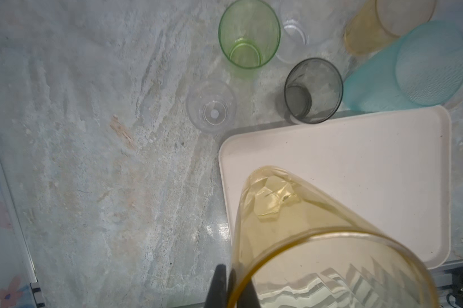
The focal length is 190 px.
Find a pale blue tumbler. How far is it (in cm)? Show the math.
Location: (414, 74)
Opposite edges: (388, 47), (426, 106)
Apparent size = sqrt((426 - 388)^2 + (106 - 47)^2) = 70 px
Real size: about 7.3 cm
Distance from the camera = focal length * real size / apparent size = 190 * 7.3 / 70 = 19.8 cm
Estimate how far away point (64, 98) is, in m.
0.295
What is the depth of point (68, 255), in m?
0.325
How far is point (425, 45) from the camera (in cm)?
19.5
